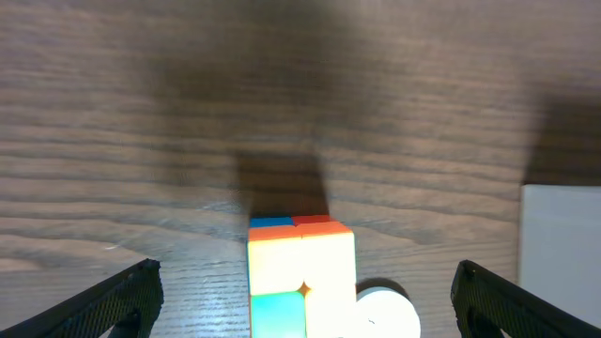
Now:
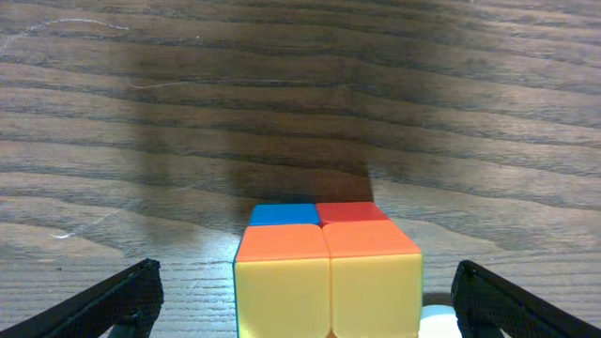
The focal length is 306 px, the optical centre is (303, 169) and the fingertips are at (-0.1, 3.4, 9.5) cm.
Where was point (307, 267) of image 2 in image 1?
[288, 242]
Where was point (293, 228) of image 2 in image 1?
[278, 227]
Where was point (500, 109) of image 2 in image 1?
[404, 152]
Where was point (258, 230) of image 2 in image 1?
[256, 229]
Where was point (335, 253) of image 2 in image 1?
[305, 234]
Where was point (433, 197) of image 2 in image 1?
[368, 210]
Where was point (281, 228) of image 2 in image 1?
[270, 228]
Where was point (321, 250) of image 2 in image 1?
[296, 234]
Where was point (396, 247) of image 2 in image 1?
[340, 230]
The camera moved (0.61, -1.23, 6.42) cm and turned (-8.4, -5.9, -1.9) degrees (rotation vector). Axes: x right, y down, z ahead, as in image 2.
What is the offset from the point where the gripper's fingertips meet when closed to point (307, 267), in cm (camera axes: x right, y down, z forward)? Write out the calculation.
Match in image 1: (288, 242)
Lens distortion: small
Corrected for the turn = (288, 242) rotated by (8.4, 5.9, 1.9) degrees = (318, 196)
Disparity in y = 196 − 267 = -71 px
Pixels from centre = 196 − 169 = 27 px
Depth = (focal length × move down − pixels from centre × move ahead) ÷ disparity = (306 × (-1.23) − 27 × 6.42) ÷ (-71) = (-376.38 − 173.34) ÷ (-71) = -549.72 ÷ (-71) = 7.7 cm
Right of the camera = (x − centre x) × depth ÷ focal length = (307 − 303) × 7.7 ÷ 306 = 0.1 cm
Down from the camera = (y − centre y) × depth ÷ focal length = (267 − 169) × 7.7 ÷ 306 = 2.5 cm
From the fingertips = (right, down, depth) − fingertips = (0.1, 2.5, 7.7) − (-0.1, 3.4, 9.5) = (0.2, -0.9, -1.8) cm
Between the fingers? maybe
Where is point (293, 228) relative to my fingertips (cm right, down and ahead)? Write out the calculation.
Match in image 1: (278, 227)
Lens distortion: small
Corrected for the turn = (278, 227) rotated by (8.4, 5.9, 1.9) degrees = (309, 181)
Disparity in y = 181 − 228 = -47 px
Pixels from centre = 181 − 169 = 12 px
Depth = (focal length × move down − pixels from centre × move ahead) ÷ disparity = (306 × (-1.23) − 12 × 6.42) ÷ (-47) = (-376.38 − 77.04) ÷ (-47) = -453.42 ÷ (-47) = 9.6 cm
Right of the camera = (x − centre x) × depth ÷ focal length = (293 − 303) × 9.6 ÷ 306 = -0.3 cm
Down from the camera = (y − centre y) × depth ÷ focal length = (228 − 169) × 9.6 ÷ 306 = 1.9 cm
From the fingertips = (right, down, depth) − fingertips = (-0.3, 1.9, 9.6) − (-0.1, 3.4, 9.5) = (-0.2, -1.5, 0.1) cm
Between the fingers? maybe
